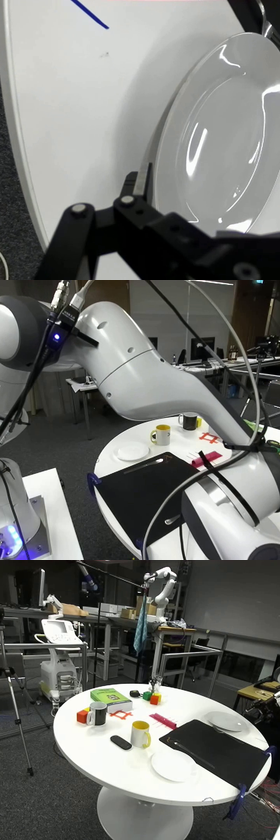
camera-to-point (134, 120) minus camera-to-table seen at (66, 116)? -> The gap is 3.2 cm.
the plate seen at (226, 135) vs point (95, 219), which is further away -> The plate seen at (226, 135), by depth.
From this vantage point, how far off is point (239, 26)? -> The depth is 26.1 cm.
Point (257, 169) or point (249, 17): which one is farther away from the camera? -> The more distant is point (257, 169).
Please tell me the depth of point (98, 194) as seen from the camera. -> Roughly 20.6 cm.
